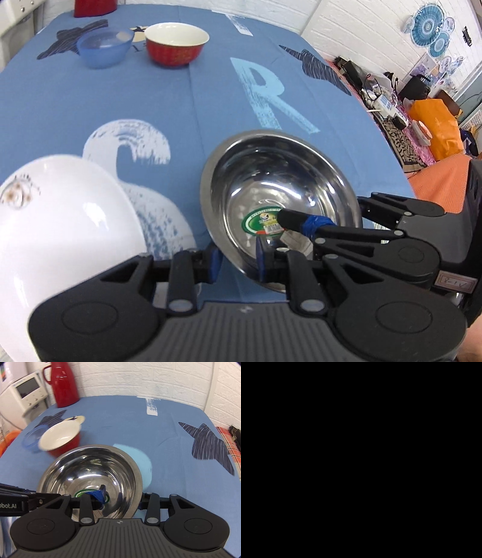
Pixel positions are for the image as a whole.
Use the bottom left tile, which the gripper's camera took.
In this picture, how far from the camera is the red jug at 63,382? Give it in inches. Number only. 15.9
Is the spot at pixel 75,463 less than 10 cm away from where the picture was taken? no
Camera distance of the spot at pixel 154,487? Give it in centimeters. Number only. 19.3
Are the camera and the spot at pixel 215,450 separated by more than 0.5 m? no
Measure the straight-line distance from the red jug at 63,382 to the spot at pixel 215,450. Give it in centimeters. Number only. 68.2
